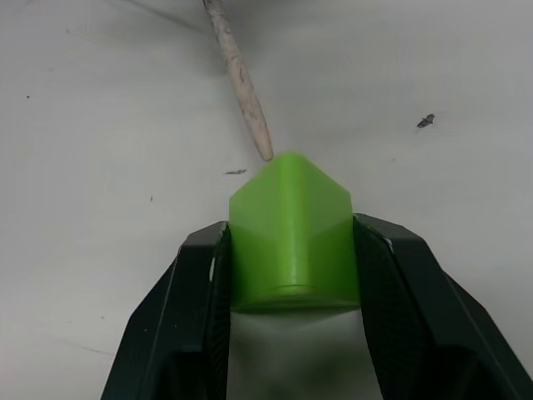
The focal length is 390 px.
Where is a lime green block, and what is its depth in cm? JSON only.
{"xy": [291, 212], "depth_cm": 7.9}
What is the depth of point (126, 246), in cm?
10.1
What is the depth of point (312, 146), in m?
0.111
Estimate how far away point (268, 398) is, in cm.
8.4
